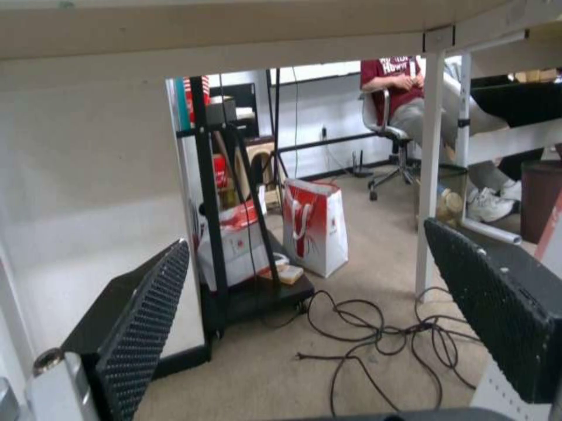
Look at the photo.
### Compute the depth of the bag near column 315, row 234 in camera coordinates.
The depth is 1.288 meters.

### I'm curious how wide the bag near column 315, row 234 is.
That'd be about 0.305 meters.

